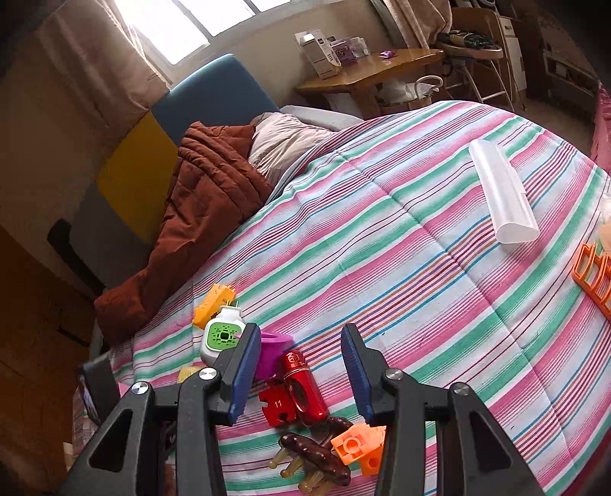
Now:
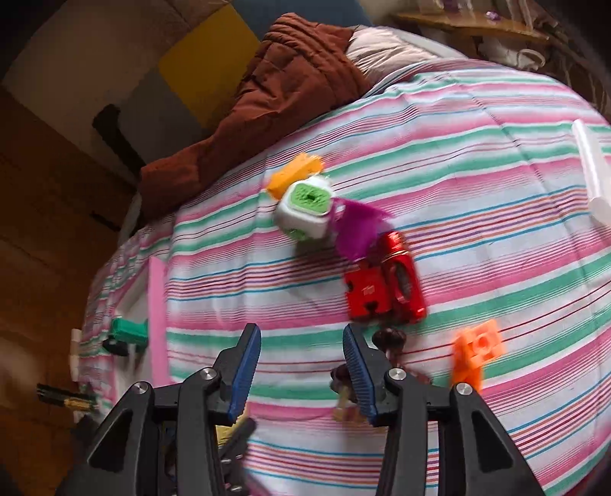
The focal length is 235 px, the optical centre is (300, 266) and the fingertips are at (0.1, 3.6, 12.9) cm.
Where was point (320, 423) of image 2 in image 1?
out of view
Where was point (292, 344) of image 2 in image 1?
[237, 450]
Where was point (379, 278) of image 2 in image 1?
[284, 393]
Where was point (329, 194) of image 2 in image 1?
[239, 327]
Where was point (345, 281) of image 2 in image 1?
[260, 398]
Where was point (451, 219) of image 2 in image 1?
[344, 321]
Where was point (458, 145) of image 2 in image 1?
[348, 236]
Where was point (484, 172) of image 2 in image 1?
[373, 258]
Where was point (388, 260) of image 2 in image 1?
[287, 378]
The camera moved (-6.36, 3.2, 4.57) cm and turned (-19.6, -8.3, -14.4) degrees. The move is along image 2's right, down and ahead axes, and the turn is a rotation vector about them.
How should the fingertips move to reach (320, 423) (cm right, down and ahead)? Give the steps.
In image 1: out of view, so can't triangulate
Depth ≈ 15.4 cm
Right of the camera ≈ 1.6 cm
Down from the camera ≈ 12.4 cm
From the fingertips = (right, down, depth) − fingertips = (1.6, 12.4, 15.4) − (0.1, 3.6, 12.9) = (1.5, 8.8, 2.5) cm
Is that point where the fingertips would close? no
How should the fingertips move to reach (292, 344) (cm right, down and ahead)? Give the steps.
In image 1: (237, 450)
Lens distortion: too large to triangulate
Depth ≈ 19.7 cm
Right of the camera ≈ -0.7 cm
Down from the camera ≈ 6.9 cm
From the fingertips = (right, down, depth) − fingertips = (-0.7, 6.9, 19.7) − (0.1, 3.6, 12.9) = (-0.8, 3.3, 6.8) cm
Is that point where the fingertips would close? no
